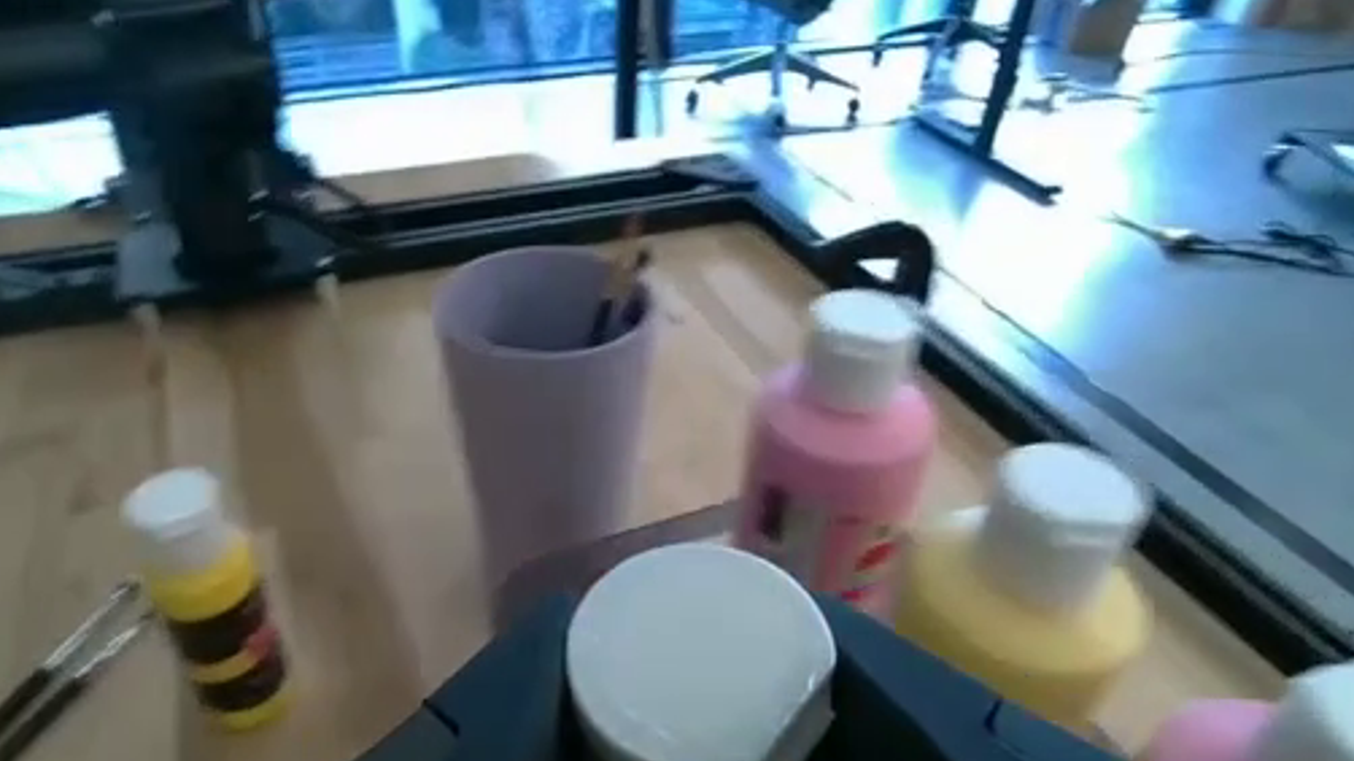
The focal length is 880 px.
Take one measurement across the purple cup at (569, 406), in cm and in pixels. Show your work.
Real span ~ 6.6 cm
Edges: (459, 428), (646, 391)
Span in pixels = sqrt((646 - 459)**2 + (428 - 391)**2) = 191 px
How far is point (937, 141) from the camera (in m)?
3.16
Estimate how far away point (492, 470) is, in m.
0.31
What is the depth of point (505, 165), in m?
0.70
